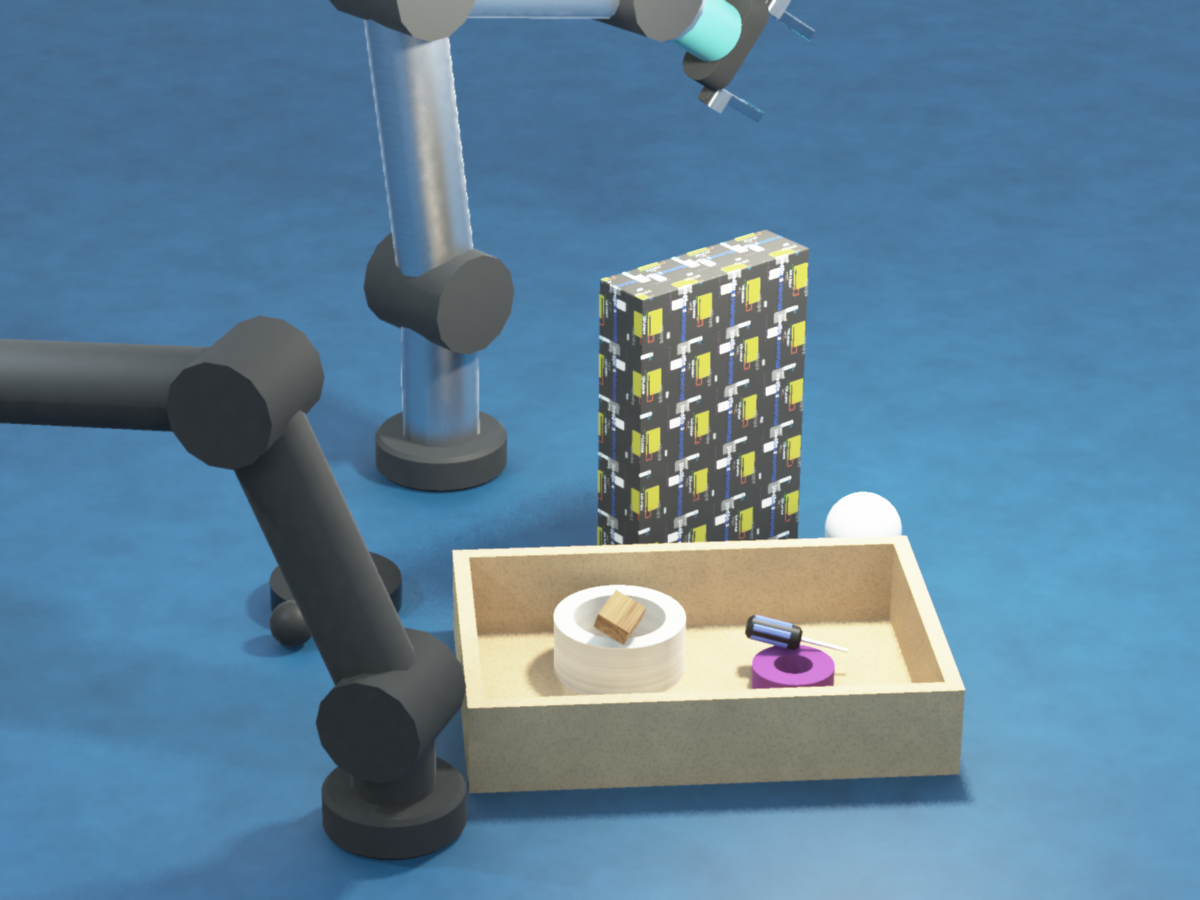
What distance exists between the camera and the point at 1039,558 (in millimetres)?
2787

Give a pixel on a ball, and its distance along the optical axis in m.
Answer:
(289, 625), 2.609 m

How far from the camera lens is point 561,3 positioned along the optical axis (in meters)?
2.813

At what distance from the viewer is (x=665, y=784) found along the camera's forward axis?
8.000ft

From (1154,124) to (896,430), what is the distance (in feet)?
3.131

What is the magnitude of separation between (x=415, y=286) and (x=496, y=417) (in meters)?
0.255

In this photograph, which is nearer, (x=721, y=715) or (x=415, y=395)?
(x=721, y=715)

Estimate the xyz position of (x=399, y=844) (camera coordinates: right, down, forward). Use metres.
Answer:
(-0.147, 0.290, 2.331)

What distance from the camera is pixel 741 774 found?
2440mm

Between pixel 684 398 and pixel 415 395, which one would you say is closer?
pixel 684 398

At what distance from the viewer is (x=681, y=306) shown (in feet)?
8.584

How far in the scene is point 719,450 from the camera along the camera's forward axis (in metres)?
2.705

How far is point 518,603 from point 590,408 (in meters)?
0.460

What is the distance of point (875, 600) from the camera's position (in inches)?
105.05

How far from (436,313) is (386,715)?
23.82 inches

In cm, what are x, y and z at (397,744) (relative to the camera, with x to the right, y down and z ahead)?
(-14.7, 21.3, 229.9)

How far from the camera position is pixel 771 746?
2432mm

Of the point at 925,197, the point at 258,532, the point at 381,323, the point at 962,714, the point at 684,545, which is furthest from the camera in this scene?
the point at 925,197
